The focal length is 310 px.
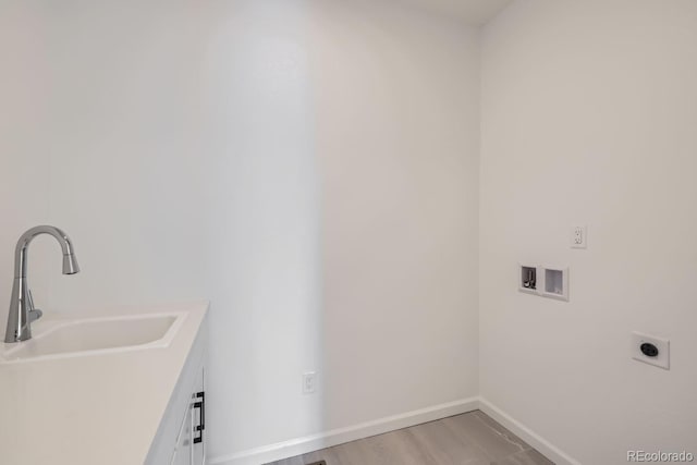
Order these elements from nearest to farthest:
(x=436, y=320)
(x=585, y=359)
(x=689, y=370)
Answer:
(x=689, y=370)
(x=585, y=359)
(x=436, y=320)

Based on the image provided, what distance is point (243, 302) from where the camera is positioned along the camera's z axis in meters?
1.62

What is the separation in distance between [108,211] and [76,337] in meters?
0.55

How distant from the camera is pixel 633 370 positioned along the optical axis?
1.33 m

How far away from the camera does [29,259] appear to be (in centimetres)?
132

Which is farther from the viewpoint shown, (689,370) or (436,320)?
(436,320)

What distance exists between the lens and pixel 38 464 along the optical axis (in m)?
0.48

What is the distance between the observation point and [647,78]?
50.3 inches

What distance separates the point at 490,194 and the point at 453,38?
108cm

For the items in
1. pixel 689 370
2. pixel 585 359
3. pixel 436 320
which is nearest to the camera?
pixel 689 370

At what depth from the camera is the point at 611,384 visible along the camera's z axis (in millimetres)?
1405

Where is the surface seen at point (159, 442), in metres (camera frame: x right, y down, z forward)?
(-0.37, 0.41, 0.60)

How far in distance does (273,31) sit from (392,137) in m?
0.88

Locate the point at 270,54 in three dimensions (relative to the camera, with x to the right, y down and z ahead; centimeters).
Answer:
(-42, -96, 167)

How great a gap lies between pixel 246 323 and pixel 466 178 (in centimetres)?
168

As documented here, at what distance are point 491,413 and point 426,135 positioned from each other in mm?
1882

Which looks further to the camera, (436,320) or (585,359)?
(436,320)

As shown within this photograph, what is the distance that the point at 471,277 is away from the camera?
2137mm

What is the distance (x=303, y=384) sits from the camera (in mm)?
1724

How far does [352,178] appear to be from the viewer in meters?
1.83

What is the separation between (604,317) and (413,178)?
1.21m

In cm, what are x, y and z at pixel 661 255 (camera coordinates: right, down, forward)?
(126, 9, 124)
